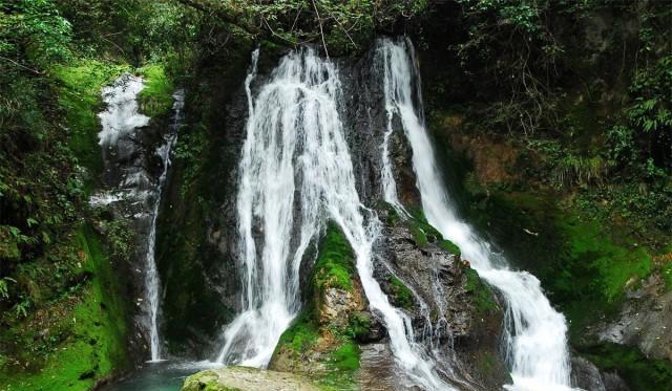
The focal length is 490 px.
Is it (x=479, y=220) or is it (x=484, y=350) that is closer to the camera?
(x=484, y=350)

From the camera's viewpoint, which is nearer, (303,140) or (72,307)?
(72,307)

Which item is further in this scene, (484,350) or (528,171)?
(528,171)

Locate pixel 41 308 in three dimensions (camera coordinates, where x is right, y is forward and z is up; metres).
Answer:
(-4.33, 7.28, -1.67)

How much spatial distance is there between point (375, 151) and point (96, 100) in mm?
6658

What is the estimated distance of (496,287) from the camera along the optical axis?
359 inches

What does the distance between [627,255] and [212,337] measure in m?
8.09

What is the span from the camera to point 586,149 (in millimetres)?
11305

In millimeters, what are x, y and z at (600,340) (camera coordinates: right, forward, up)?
(4608, 8633, -2528)

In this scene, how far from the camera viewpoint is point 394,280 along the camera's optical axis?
8156 millimetres

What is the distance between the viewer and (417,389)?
606cm

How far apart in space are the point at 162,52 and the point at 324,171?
235 inches

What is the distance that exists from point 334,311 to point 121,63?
1054 centimetres

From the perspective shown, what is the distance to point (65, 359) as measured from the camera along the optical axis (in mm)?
7184

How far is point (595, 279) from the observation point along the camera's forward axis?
31.5 feet

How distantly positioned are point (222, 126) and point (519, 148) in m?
7.08

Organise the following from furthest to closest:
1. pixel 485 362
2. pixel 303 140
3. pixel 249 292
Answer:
1. pixel 303 140
2. pixel 249 292
3. pixel 485 362

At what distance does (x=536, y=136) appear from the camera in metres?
11.9

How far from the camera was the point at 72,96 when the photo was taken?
1115 centimetres

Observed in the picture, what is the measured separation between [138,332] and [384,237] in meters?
4.85

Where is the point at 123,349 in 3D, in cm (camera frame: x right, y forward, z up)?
(-360, 838, -262)

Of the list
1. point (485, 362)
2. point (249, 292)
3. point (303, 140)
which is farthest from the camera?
point (303, 140)

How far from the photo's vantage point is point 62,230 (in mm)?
8227
